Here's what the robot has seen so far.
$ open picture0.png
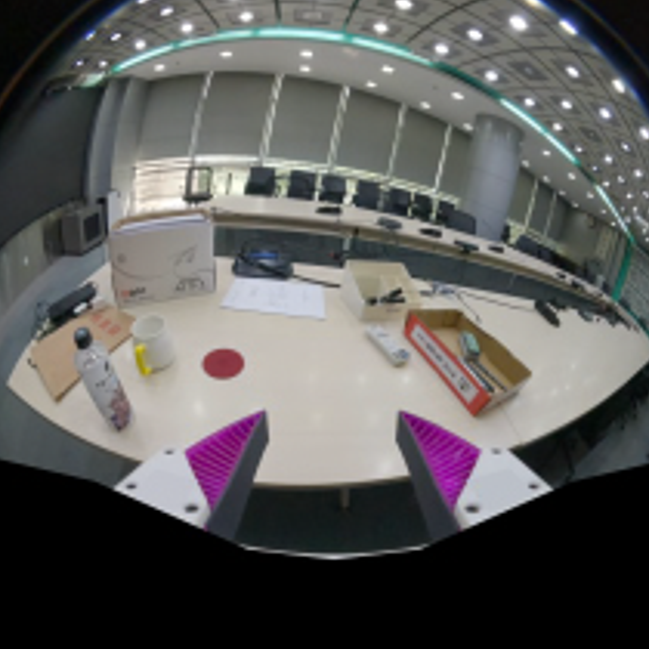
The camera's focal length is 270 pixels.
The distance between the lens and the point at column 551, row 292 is 3.44 m.
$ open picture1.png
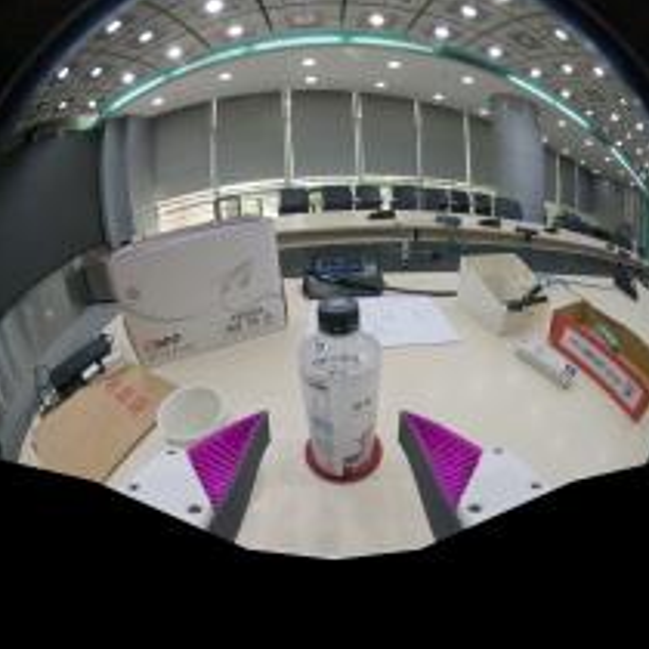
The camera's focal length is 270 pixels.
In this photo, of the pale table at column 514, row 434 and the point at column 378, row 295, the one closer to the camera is the pale table at column 514, row 434.
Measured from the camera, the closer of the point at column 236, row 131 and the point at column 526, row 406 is the point at column 526, row 406.
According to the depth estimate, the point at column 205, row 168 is 4.03 m from the camera.
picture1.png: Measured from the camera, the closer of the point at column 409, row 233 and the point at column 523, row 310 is the point at column 523, row 310.
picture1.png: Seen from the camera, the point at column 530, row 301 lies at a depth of 0.43 m.
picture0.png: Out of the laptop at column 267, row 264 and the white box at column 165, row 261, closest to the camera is the white box.
